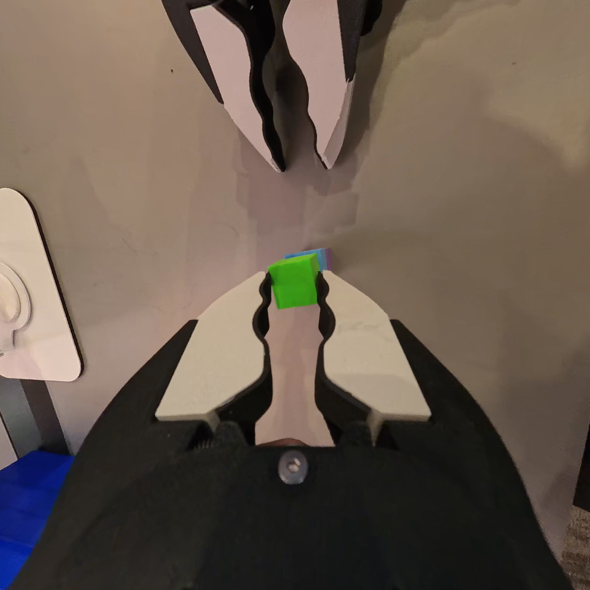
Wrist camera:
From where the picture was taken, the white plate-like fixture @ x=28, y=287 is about 287mm away.
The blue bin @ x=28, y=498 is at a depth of 285mm.
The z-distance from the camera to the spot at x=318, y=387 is 73mm.
